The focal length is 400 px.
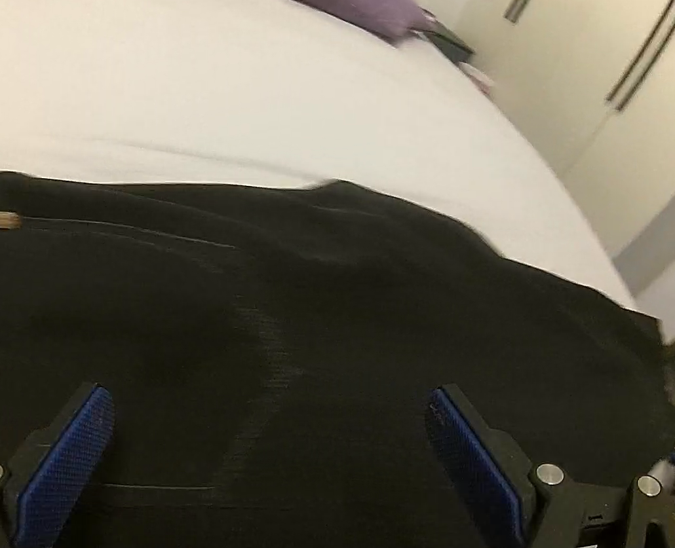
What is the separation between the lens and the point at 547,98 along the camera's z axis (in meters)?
1.645

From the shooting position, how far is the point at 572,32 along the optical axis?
1460 millimetres

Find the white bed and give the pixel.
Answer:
(124,71)

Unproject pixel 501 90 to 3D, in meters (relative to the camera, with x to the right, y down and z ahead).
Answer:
(0.913, -0.968, 1.883)

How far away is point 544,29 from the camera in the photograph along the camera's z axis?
63.03 inches

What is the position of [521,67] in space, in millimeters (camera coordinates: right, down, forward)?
(1007, -1064, 1756)

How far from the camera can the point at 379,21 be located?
0.861 m

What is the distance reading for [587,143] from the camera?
58.22 inches

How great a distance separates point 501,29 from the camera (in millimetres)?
1825

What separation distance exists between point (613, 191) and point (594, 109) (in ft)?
1.253

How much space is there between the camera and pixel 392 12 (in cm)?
86.3

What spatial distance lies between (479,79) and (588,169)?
68.3 centimetres

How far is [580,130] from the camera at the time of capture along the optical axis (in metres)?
1.503
